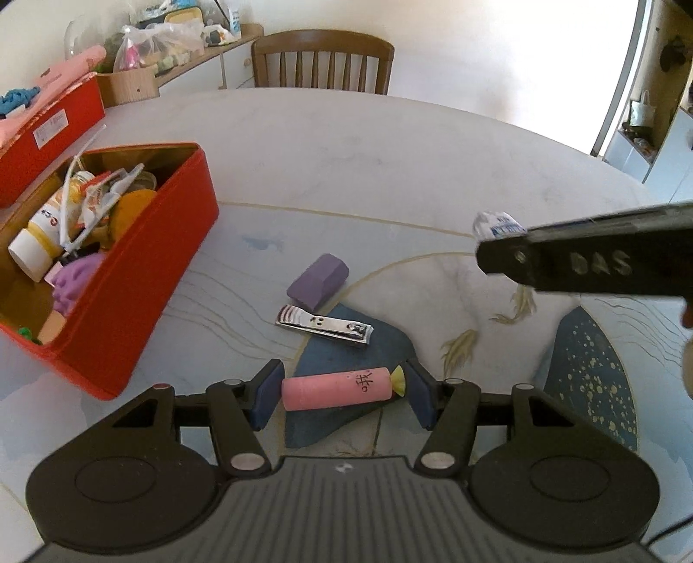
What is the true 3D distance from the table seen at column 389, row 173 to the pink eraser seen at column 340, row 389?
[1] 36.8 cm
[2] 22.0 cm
[2]
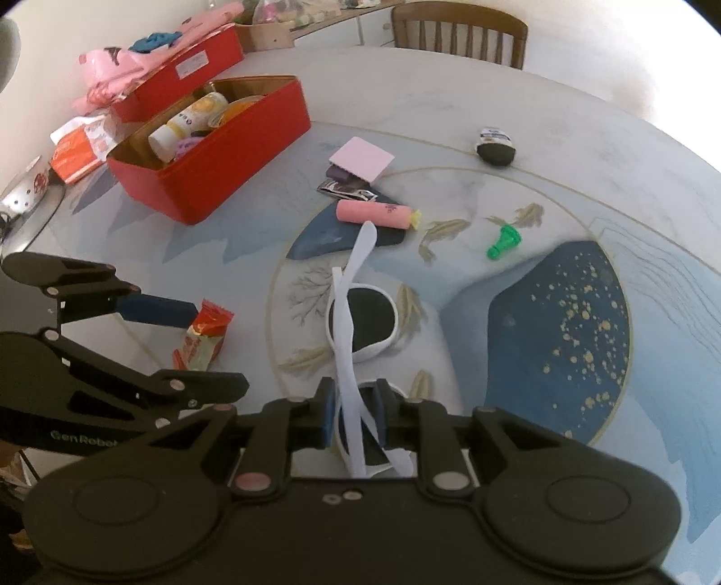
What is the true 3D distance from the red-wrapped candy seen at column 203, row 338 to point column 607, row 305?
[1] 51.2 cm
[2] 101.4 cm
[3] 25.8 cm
[3]
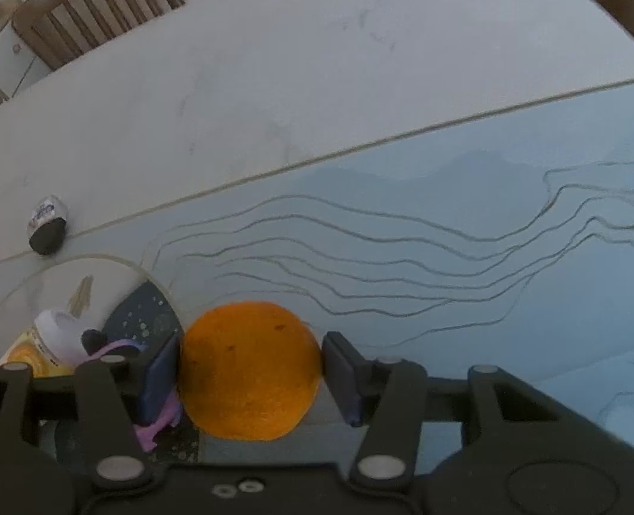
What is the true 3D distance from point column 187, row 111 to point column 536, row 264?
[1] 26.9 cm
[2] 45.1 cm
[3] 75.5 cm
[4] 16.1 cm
[1]
